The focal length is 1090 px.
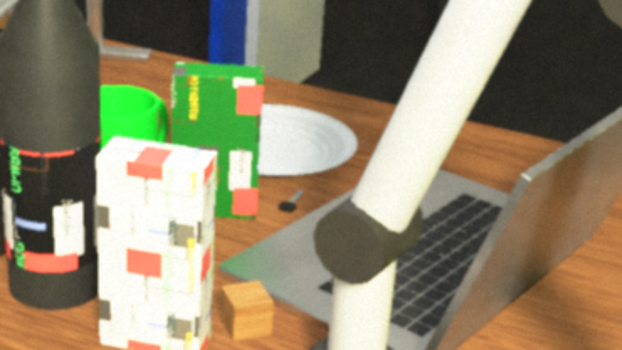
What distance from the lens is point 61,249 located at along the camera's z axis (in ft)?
3.046

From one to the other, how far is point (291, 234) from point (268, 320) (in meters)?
0.162

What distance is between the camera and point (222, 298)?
3.106 feet

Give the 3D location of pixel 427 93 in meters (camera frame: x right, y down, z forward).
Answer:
(0.076, -0.053, 0.723)

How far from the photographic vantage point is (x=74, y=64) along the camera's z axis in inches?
33.96

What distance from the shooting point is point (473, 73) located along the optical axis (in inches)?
27.91

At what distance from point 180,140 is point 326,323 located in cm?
25.8

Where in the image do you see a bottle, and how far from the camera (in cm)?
(49, 142), 88.1 cm

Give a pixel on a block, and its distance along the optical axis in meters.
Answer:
[246, 310], 0.924 meters

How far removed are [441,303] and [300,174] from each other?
260 millimetres

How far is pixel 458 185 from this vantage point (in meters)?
1.209

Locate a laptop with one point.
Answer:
(454, 236)

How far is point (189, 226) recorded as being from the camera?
84.7cm

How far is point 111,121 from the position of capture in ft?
3.547

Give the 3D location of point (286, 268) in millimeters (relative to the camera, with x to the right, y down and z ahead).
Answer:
(-24, 88, 1026)

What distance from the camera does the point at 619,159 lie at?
3.288 feet
